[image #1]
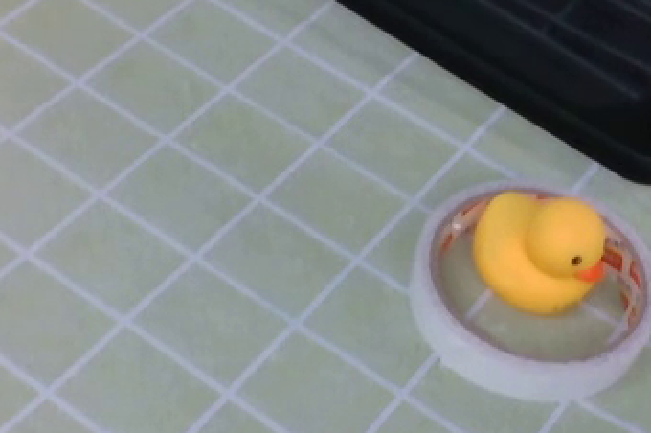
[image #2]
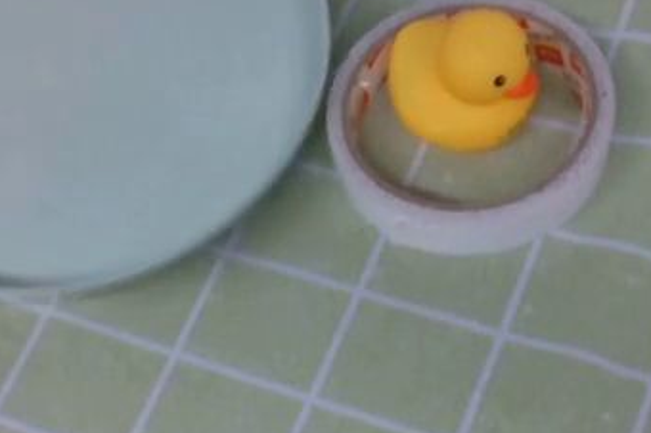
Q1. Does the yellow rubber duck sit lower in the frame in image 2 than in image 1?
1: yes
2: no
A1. 2: no

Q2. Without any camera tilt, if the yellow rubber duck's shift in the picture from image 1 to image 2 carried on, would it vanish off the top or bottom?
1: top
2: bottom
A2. 1: top

